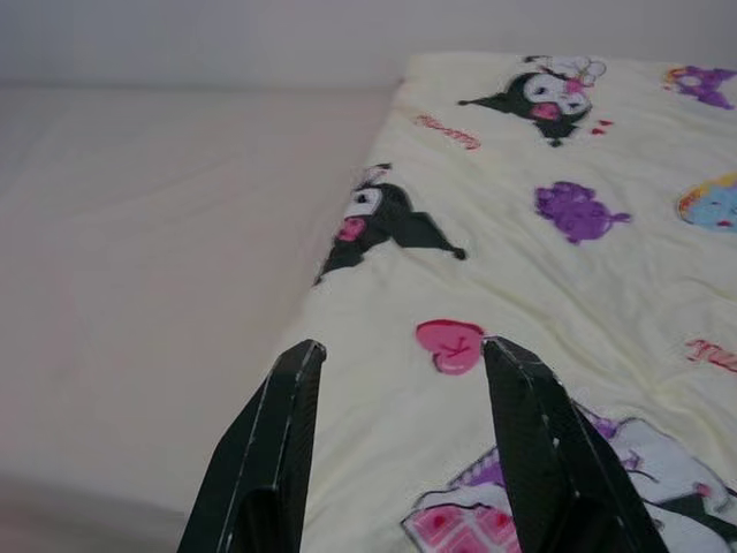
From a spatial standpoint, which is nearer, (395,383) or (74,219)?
(395,383)

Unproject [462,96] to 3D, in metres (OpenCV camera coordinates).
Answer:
(0.156, -0.318, 0.825)

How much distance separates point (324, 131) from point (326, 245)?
0.322 meters

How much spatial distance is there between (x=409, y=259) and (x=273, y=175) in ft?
1.210

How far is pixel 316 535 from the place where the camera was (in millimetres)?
338

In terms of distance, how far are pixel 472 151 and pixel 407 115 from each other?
0.530ft

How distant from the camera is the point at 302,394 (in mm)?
88

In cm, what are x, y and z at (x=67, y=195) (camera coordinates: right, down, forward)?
(-54.6, -14.8, 83.5)

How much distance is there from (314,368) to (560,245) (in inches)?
20.17

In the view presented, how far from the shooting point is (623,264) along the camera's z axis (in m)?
0.529

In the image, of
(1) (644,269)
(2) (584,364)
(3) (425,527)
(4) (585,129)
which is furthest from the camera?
(4) (585,129)

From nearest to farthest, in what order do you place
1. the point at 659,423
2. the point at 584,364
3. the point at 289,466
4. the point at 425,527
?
the point at 289,466, the point at 425,527, the point at 659,423, the point at 584,364

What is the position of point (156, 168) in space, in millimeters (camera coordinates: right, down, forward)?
(-396, -199, 856)

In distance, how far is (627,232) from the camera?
56.2 cm

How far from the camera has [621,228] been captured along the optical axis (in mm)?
566

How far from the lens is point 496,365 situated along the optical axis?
0.106 meters

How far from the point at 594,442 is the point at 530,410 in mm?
12

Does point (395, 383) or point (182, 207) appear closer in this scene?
point (395, 383)

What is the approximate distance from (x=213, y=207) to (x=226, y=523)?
763mm

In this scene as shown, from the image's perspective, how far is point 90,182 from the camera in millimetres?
851

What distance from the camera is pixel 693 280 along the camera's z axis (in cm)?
50.1

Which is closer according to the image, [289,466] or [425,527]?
[289,466]

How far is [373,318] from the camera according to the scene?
479 millimetres
